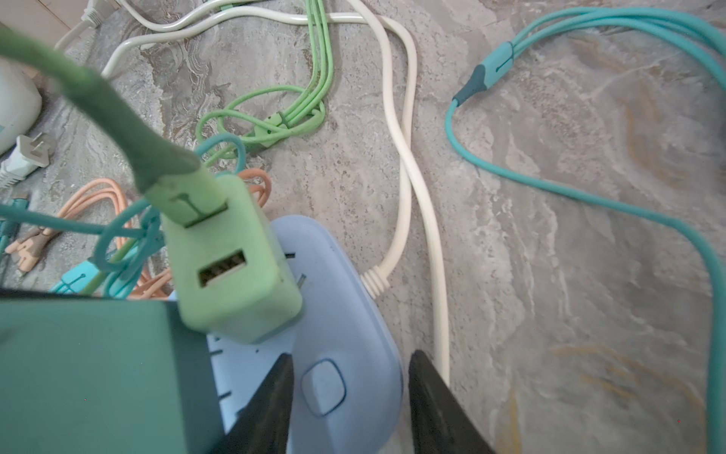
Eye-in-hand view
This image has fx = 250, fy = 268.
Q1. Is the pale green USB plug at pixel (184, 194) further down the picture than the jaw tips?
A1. no

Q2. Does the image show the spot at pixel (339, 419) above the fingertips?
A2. no

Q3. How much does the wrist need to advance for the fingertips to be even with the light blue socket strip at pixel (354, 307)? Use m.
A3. 0.014m

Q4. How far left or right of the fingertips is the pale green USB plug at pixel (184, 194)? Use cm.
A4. 3.6cm left

